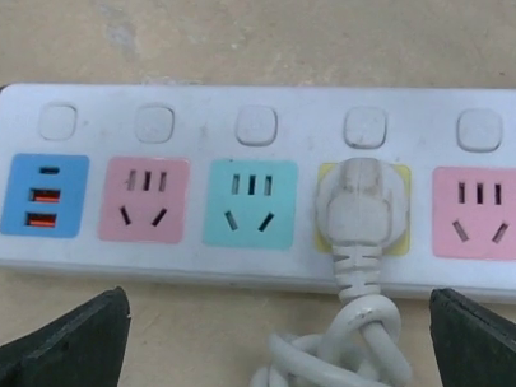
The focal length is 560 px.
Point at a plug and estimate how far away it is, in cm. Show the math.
Position in the image: (361, 204)
Endpoints: (316, 203), (408, 203)
Apparent size = 408 − 316 = 92 px
Real size ≈ 3.1 cm
Distance from the camera = focal length × real size ÷ apparent size = 560 × 3.1 ÷ 92 = 18.9 cm
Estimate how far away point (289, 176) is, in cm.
20.7
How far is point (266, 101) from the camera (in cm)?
21.6
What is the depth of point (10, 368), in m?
0.091
